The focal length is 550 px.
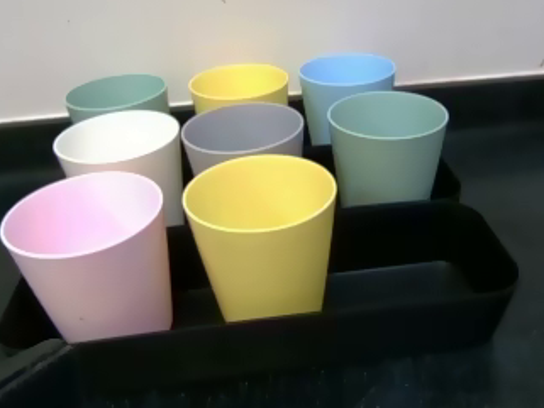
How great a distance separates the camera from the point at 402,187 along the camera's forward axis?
1.107 ft

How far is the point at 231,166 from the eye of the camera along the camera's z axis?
0.293 metres

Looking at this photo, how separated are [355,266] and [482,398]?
4.57 inches

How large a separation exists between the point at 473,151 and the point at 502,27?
0.360 feet

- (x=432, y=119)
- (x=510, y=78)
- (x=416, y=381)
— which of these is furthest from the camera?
(x=510, y=78)

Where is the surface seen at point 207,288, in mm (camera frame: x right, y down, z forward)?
(-39, 53, 347)

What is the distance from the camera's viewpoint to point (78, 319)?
10.40 inches

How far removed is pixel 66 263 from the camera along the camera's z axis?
0.792 ft

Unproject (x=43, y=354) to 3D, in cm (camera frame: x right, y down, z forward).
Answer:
(-3.7, 2.5, 9.1)

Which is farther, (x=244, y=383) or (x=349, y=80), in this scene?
(x=349, y=80)

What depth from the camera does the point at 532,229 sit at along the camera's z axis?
1.204 ft

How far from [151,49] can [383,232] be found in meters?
0.254

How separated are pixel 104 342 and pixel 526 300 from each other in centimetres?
23.2

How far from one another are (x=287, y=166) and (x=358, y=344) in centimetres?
9.9

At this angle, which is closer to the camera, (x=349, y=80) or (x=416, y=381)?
(x=416, y=381)

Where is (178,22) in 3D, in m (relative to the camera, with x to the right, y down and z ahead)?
(-0.074, -0.145, 0.451)

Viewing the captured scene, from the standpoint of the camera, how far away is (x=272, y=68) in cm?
42.6

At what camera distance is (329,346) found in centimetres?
27.4

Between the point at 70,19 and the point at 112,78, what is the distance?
5.8 centimetres

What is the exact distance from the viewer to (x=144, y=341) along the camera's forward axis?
10.27 inches

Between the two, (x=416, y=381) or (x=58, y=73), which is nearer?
(x=416, y=381)

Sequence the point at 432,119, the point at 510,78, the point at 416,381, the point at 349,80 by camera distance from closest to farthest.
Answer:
the point at 416,381 < the point at 432,119 < the point at 349,80 < the point at 510,78

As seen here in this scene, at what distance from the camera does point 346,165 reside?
0.345 m
